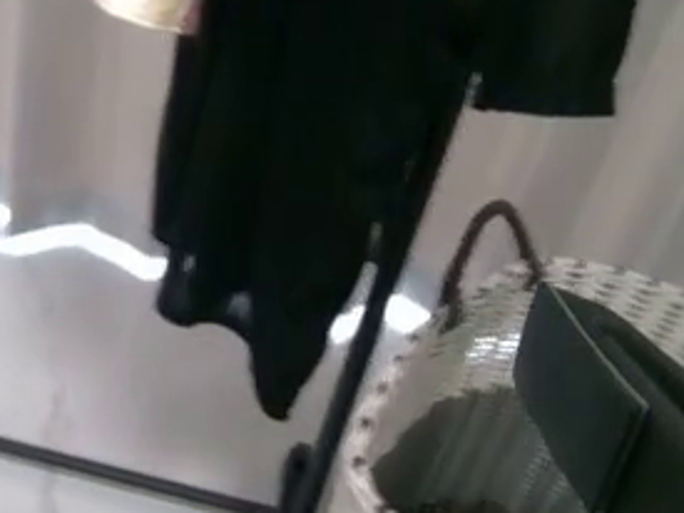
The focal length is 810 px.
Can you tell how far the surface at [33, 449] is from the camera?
It's roughly 94.8 cm from the lens.

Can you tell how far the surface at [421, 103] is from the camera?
It's roughly 56.9 cm from the lens.

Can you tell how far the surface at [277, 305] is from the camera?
It's roughly 69.3 cm from the lens.

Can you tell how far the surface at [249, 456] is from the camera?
It's roughly 105.9 cm from the lens.

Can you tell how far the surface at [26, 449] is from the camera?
It's roughly 94.5 cm from the lens.

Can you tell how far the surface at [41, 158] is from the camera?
It's roughly 134.2 cm from the lens.

